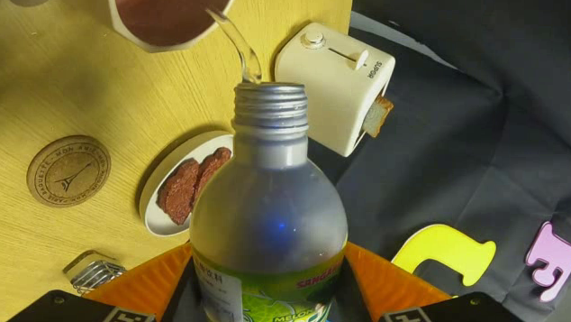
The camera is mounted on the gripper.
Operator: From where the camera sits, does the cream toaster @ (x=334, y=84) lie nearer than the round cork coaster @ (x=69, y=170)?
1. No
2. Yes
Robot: 1. No
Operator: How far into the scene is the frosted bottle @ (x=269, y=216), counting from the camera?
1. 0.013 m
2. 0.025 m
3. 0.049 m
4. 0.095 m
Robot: 4. 0.095 m
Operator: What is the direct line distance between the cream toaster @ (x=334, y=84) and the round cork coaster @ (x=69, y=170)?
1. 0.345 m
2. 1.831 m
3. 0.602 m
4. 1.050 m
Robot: 1. 0.345 m
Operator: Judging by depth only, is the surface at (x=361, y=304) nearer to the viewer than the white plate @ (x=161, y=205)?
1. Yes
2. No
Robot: 1. Yes
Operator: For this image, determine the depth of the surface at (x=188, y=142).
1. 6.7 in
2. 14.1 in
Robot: 2. 14.1 in
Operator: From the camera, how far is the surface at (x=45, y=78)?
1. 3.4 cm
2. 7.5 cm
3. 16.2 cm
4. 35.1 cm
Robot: 3. 16.2 cm
